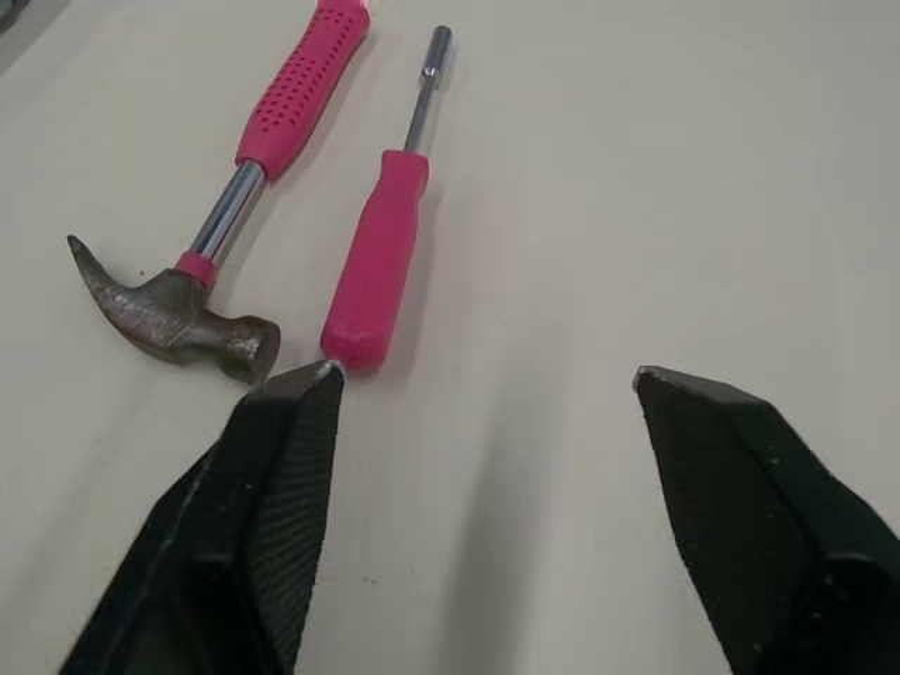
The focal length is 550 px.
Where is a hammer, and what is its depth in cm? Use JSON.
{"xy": [163, 317], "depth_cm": 15.7}
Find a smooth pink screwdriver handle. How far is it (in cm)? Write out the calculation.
Location: (283, 120)
Opposite edges: (281, 70), (328, 97)
Apparent size = √((328 − 281)² + (97 − 70)²) = 54 px
Physical size ≈ 2.0 cm
Depth = focal length × physical size ÷ apparent size = 550 × 2.0 ÷ 54 = 20.4 cm
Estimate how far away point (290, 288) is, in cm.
17.4
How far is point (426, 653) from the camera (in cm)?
13.4
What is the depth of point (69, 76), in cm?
20.6
